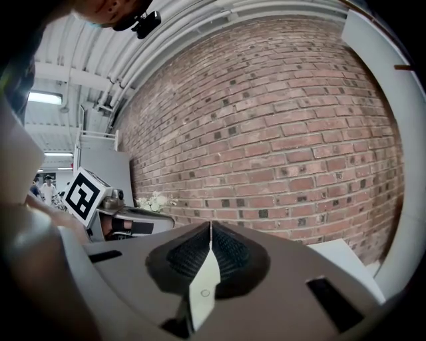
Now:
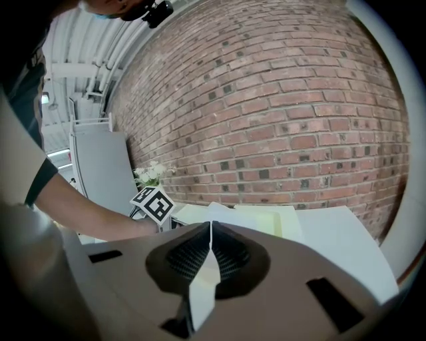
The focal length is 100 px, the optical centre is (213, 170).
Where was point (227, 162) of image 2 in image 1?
[228, 200]
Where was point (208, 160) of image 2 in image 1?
[210, 196]
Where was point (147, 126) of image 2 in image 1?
[152, 152]
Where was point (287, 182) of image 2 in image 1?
[285, 221]
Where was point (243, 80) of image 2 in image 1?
[248, 123]
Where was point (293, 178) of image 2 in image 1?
[291, 218]
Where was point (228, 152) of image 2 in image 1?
[230, 191]
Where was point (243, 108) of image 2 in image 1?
[246, 151]
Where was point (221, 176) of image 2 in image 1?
[222, 212]
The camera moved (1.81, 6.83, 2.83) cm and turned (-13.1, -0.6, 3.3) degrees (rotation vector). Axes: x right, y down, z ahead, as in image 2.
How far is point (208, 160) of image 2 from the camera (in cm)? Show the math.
Same point in image 1: (210, 196)
Lens distortion: small
With the camera's turn undone = (210, 196) rotated by (13.1, 0.6, -3.3) degrees = (212, 173)
Parallax in y = 173 − 160 = 13 px
Pixels from centre = 173 − 170 = 3 px
Depth = (focal length × move down − pixels from centre × move ahead) ÷ parallax = (100 × 6.83 − 3 × 2.83) ÷ 13 = (683 − 8.49) ÷ 13 = 674.51 ÷ 13 = 51.9 cm
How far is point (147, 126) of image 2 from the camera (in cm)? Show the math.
Same point in image 1: (152, 152)
Lens distortion: too large to triangulate
Estimated depth ≈ 67.8 cm
